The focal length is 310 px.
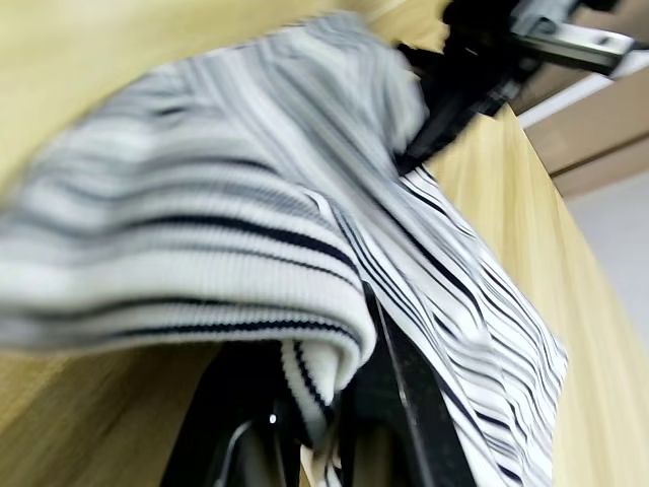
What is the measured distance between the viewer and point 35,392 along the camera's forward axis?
0.217 ft

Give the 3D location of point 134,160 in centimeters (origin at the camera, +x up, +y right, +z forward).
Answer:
(2.7, -5.3, 8.7)

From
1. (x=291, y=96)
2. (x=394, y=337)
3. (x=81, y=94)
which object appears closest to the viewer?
(x=394, y=337)

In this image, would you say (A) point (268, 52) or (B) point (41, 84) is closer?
(B) point (41, 84)

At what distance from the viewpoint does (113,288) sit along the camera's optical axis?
0.070 meters

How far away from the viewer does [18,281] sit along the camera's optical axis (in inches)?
2.51

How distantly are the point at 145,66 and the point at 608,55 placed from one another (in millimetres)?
185

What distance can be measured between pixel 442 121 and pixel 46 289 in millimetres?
167

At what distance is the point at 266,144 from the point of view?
0.370 ft

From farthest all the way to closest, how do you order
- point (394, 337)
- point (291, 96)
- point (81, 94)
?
1. point (291, 96)
2. point (81, 94)
3. point (394, 337)

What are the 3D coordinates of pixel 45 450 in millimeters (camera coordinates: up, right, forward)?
(-41, -59, 64)

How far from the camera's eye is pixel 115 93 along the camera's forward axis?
9.2 centimetres

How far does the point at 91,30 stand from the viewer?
93 millimetres

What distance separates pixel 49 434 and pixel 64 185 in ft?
0.192

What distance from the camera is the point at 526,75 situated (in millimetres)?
167

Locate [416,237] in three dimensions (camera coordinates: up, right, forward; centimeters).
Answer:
(1.1, 5.0, 16.5)

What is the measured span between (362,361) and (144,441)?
2.34 inches

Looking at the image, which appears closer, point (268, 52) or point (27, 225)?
point (27, 225)

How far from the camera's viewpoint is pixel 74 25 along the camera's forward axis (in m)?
0.090

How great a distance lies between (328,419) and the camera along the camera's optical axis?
0.059 m

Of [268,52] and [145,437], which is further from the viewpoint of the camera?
[268,52]

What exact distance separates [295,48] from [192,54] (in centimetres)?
5.0
